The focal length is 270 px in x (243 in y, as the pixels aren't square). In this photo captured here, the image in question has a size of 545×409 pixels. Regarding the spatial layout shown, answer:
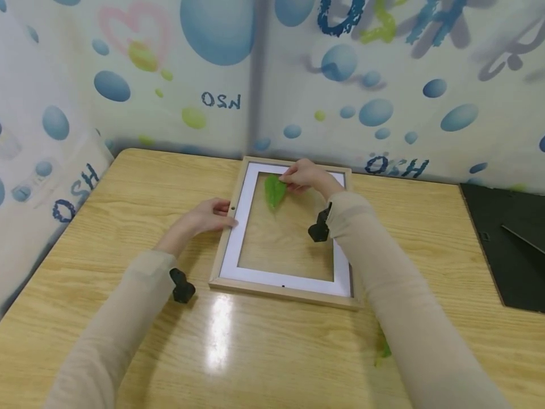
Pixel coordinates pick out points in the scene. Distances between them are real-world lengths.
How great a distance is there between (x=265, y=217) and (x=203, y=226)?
0.477 feet

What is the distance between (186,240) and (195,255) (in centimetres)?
7.9

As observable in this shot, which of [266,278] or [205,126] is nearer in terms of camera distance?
[266,278]

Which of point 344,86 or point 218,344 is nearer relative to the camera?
point 218,344

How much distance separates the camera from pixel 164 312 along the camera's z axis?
1.308 ft

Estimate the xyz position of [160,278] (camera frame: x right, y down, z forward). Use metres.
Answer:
(-0.141, 0.104, 0.328)

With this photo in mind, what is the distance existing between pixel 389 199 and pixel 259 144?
31.1 centimetres

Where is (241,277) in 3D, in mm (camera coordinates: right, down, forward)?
(-50, 131, 435)

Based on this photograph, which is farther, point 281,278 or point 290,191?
point 290,191

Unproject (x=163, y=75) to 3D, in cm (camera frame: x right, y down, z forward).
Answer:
(-20.2, -26.6, 48.3)

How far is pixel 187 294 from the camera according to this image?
1.281 feet

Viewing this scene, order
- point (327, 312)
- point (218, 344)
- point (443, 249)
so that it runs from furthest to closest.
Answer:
point (443, 249) > point (327, 312) > point (218, 344)

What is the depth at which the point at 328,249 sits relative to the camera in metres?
0.51

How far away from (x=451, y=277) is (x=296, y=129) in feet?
1.36

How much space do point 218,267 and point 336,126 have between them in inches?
15.29

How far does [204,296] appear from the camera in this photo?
0.42m

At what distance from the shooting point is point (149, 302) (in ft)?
1.01

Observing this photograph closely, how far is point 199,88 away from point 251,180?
8.67 inches

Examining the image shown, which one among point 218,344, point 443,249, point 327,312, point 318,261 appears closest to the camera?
point 218,344

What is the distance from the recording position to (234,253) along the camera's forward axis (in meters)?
0.46

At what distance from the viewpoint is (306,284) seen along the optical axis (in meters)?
0.44

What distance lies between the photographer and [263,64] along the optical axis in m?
0.46

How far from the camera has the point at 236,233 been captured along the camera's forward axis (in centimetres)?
48.3
